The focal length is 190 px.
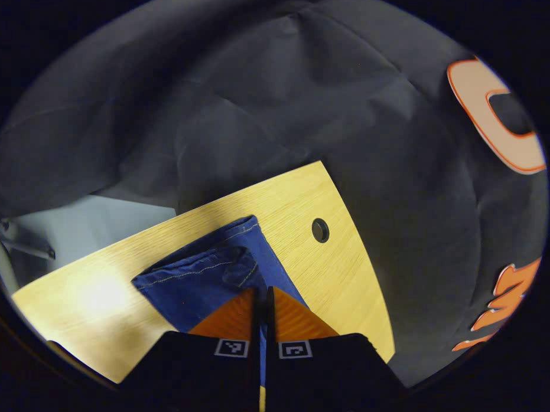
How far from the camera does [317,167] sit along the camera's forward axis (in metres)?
0.50

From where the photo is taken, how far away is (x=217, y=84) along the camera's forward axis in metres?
0.39

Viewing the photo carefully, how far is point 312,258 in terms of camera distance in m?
0.37

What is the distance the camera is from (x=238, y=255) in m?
0.26

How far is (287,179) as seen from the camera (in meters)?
0.40

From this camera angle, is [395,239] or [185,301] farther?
[395,239]

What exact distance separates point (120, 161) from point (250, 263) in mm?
695

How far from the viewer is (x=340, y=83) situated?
322 millimetres

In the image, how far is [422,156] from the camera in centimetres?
29.6

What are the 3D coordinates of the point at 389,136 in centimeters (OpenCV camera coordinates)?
(25.1, -17.3, 33.3)

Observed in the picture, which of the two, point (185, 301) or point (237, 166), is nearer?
point (185, 301)

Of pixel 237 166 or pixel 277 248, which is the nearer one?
pixel 277 248

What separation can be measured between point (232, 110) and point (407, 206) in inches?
21.39

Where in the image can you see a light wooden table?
[83,293]

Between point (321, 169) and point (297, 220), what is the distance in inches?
8.48

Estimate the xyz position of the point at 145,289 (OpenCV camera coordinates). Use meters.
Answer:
(-0.153, 0.113, 0.164)

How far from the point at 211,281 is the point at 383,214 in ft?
1.44

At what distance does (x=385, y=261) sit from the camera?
495 mm

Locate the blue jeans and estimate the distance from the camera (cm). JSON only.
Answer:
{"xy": [210, 270], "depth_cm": 22.7}
